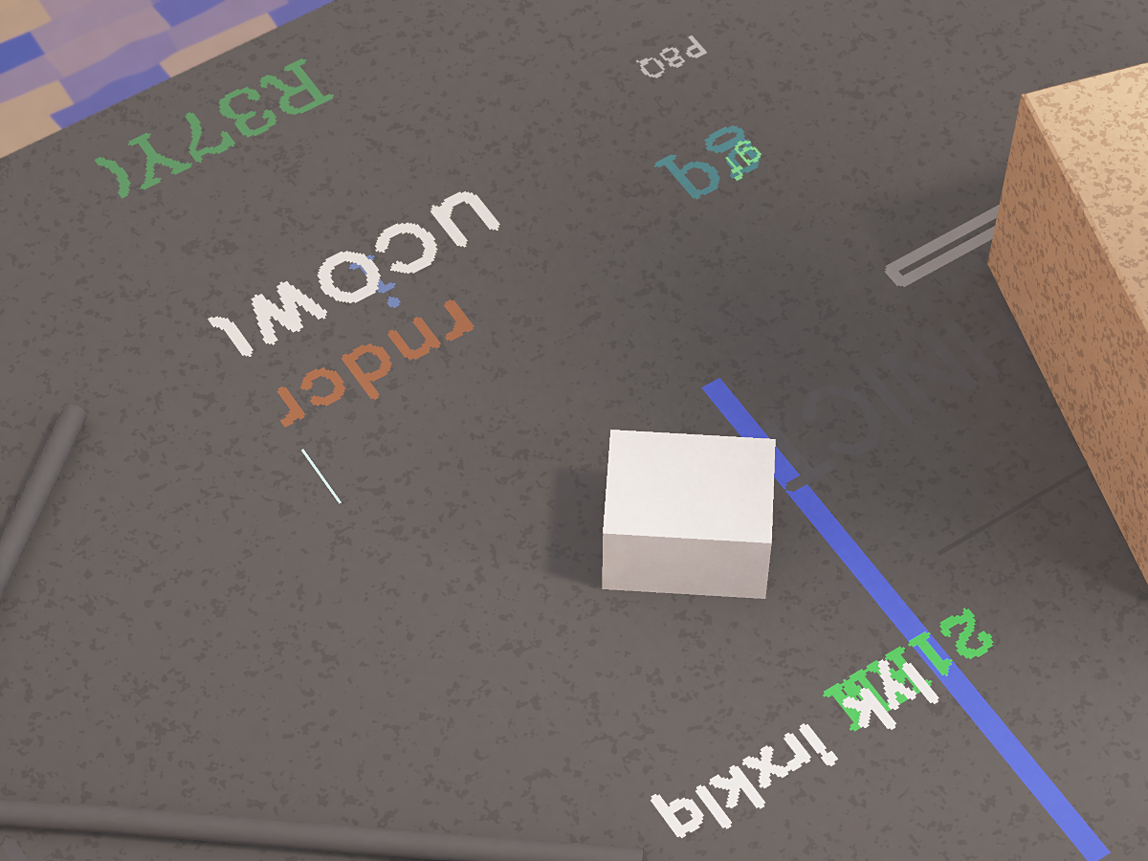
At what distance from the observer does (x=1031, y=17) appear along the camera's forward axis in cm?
77.1

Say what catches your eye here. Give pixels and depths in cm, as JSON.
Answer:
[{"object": "block", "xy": [688, 514], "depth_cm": 65.4}]

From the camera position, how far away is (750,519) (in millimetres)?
653

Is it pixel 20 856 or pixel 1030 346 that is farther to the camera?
pixel 1030 346

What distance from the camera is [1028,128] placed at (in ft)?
2.198

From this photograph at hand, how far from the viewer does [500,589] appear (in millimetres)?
672

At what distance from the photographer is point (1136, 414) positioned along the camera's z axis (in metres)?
0.650

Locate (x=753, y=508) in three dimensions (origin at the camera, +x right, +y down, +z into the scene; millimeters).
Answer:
(41, 18, 655)

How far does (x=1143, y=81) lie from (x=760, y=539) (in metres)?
0.142

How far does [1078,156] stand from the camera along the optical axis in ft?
2.157

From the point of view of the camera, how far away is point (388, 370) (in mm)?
707

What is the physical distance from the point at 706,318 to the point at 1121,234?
11.6 centimetres

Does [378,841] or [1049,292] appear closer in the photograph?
[378,841]

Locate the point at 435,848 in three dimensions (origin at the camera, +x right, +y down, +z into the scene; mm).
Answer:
(-30, 92, 629)

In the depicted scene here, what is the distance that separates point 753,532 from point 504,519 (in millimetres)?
66

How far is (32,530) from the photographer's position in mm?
678

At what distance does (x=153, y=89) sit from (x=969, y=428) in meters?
0.235

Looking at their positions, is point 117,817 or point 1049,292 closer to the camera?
point 117,817
